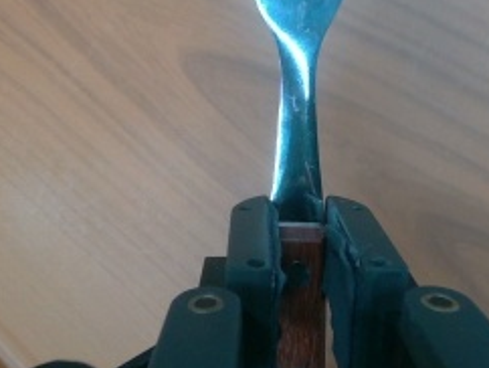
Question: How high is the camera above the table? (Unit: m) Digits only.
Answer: 0.146

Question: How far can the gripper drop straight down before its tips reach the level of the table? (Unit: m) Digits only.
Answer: 0.035

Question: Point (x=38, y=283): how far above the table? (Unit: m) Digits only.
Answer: 0.000

